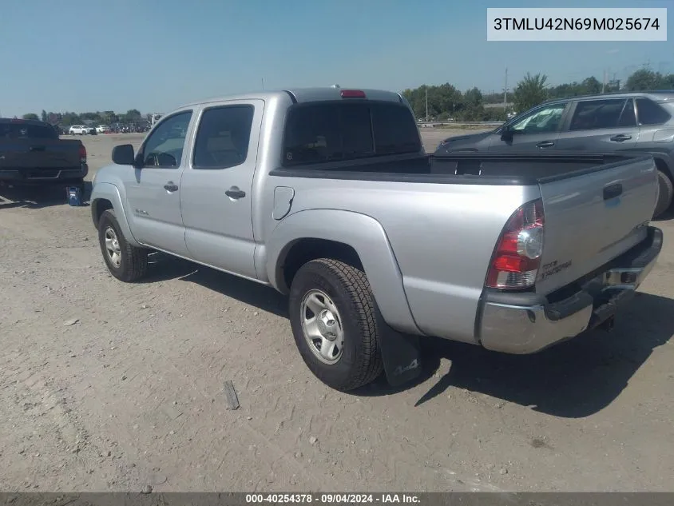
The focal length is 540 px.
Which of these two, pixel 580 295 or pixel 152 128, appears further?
pixel 152 128

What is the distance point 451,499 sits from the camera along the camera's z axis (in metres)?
2.61

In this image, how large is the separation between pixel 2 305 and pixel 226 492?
3941 mm

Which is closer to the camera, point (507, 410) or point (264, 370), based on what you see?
point (507, 410)

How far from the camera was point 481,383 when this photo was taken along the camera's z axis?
364 centimetres

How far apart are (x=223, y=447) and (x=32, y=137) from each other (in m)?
10.9

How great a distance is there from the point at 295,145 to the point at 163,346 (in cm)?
193

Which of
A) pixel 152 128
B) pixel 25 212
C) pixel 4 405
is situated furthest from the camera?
pixel 25 212

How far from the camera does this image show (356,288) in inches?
127

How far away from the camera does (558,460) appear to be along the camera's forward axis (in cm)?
283

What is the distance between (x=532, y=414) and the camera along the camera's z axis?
3249mm

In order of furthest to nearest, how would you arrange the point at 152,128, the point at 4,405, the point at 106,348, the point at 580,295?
the point at 152,128
the point at 106,348
the point at 4,405
the point at 580,295

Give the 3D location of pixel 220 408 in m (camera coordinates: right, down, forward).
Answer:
(-0.74, 1.00, 3.46)

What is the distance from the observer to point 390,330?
3.22 m

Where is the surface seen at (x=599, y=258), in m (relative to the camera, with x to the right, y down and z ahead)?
(1.52, 0.03, 3.13)

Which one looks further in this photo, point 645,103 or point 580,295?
point 645,103

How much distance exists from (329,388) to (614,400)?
1782 mm

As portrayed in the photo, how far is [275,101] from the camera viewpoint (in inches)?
153

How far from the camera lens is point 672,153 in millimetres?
7312

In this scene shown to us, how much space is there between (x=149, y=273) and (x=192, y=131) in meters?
2.29

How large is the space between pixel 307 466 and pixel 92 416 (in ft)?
4.88

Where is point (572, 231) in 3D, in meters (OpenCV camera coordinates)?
(1.18, -0.11, 2.71)

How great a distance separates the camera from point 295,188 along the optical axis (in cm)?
355
